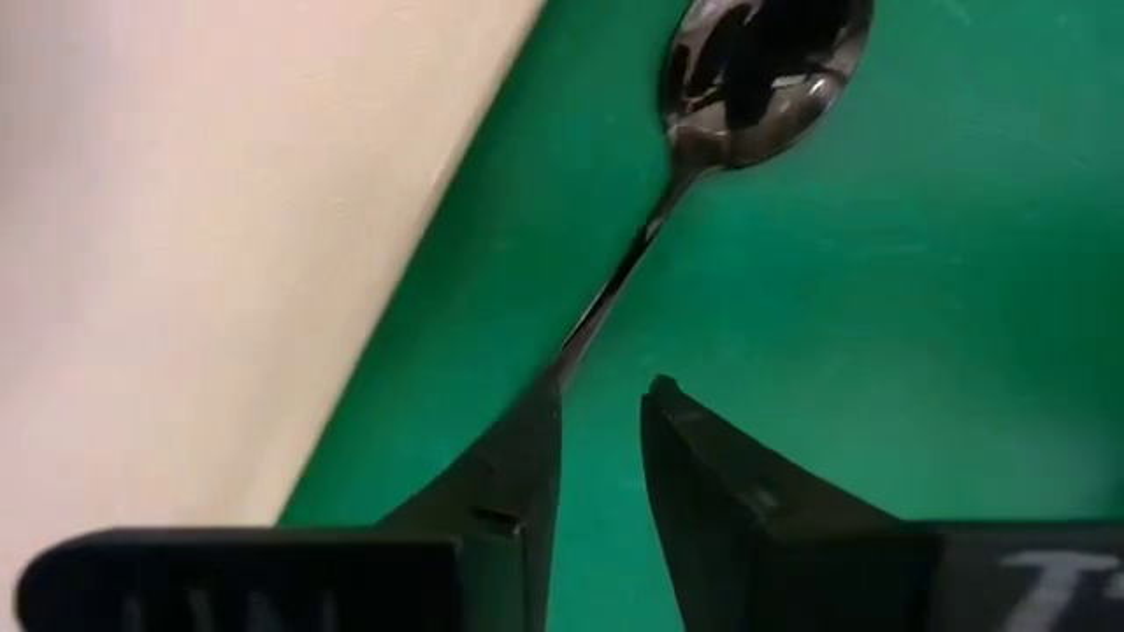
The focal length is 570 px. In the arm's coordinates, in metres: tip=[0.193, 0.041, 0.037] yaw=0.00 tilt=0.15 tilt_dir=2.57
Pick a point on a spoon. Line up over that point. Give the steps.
Spoon: pixel (747, 79)
Going straight down, the gripper lands at: (620, 333)
Gap right in the picture ≈ 0.028 m
Gap up in the picture ≈ 0.063 m
Picture right, in the arm's axes = (cos(yaw), sin(yaw)) = (cos(0.00), sin(0.00)) = (1.000, 0.000)
Picture up, in the arm's axes = (-sin(yaw), cos(yaw)) = (0.000, 1.000)
Move = gap right * picture right + gap up * picture up = 0.028 * (1.000, 0.000) + 0.063 * (0.000, 1.000) = (0.028, 0.063) m
New position = tip + move = (0.193, 0.041) + (0.028, 0.063) = (0.221, 0.104) m
Length of the move = sqrt(0.028^2 + 0.063^2) = 0.069 m
Already lined up (within 0.02 m)? 0.069 >= 0.02, so no
